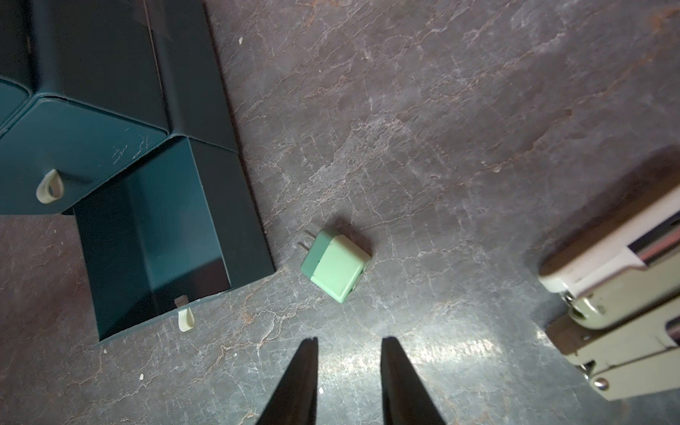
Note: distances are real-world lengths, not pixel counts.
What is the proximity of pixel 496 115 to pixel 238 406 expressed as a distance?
34.9 cm

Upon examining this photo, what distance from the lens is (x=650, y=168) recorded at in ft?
0.514

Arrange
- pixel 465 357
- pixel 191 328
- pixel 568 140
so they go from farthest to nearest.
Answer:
pixel 191 328 > pixel 465 357 > pixel 568 140

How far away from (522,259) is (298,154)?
0.670 ft

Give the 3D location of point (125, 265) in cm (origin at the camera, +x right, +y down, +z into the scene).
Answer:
(-25.2, 5.7, 31.0)

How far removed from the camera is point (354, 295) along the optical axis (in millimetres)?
230

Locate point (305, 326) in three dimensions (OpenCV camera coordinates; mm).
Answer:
(-32, 100, 247)

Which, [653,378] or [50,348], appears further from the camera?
[50,348]

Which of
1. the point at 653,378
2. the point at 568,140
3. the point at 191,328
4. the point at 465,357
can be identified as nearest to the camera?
the point at 653,378

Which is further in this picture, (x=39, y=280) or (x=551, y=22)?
(x=39, y=280)

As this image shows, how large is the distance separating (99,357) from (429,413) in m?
0.491

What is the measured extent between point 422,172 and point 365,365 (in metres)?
0.161

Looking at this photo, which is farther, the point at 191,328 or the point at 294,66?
the point at 191,328

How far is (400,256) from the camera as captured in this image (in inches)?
8.47

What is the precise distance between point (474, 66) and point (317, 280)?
20.0 centimetres

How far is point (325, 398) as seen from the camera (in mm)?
238

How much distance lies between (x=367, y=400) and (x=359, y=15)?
0.318m

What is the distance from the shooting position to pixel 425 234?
0.682 ft

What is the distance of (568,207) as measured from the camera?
0.172 m

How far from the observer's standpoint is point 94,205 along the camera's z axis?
0.992ft

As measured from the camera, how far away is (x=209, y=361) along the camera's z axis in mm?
293

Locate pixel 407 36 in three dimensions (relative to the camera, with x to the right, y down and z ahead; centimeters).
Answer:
(5.8, -14.0, 21.7)

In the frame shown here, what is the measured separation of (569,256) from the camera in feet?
0.511
